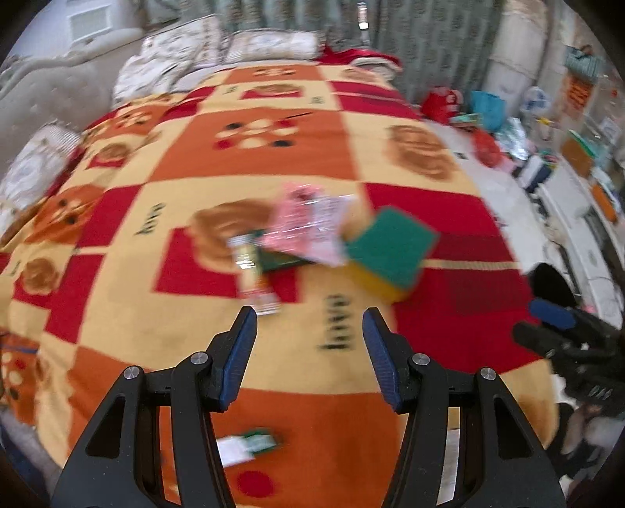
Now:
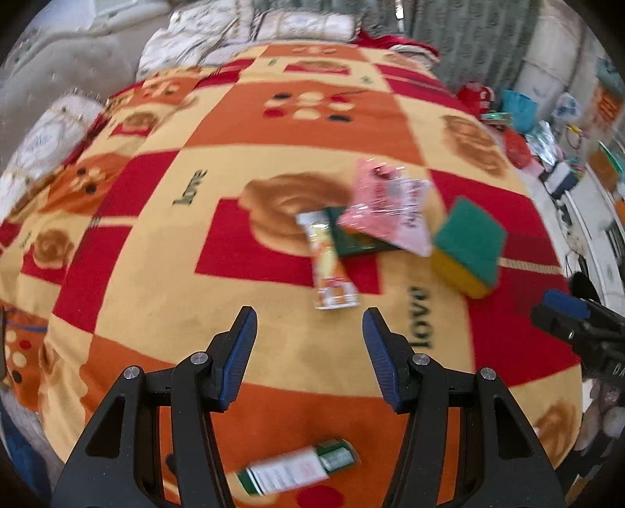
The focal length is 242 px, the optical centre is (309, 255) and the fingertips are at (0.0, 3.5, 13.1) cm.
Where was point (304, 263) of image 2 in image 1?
[232, 279]
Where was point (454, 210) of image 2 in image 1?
[376, 220]
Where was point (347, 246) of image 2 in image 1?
[268, 263]
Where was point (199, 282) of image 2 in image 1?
[155, 299]
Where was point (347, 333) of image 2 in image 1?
[270, 337]
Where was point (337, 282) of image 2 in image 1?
[260, 294]
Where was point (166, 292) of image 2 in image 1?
[131, 309]
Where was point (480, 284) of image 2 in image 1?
[393, 288]
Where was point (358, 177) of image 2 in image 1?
[280, 200]
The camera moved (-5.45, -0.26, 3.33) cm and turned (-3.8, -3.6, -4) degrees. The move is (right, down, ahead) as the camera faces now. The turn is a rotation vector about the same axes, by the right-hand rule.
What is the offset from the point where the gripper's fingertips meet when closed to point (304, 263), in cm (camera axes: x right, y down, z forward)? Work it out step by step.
In image 1: (232, 279)
Lens distortion: too large to triangulate
Depth by eye ≈ 19.9 cm
Right of the camera = (x − centre x) × depth / focal length = (304 − 309) × 19.9 / 242 = -0.4 cm
Down from the camera = (y − centre y) × depth / focal length = (263 − 255) × 19.9 / 242 = 0.7 cm
Offset = (right, down, depth) − fingertips = (-0.4, 0.7, 19.9) − (0.0, 3.5, 13.1) = (-0.4, -2.8, 6.8) cm
Is that point where the fingertips would close? no
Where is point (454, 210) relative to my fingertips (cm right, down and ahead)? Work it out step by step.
In image 1: (376, 220)
Lens distortion: too large to triangulate
Depth by eye ≈ 19.8 cm
Right of the camera ≈ 13.9 cm
Down from the camera ≈ -4.3 cm
Offset = (right, down, depth) − fingertips = (13.9, -4.3, 19.8) − (0.0, 3.5, 13.1) = (13.9, -7.8, 6.7) cm
Is that point where the fingertips would close? no
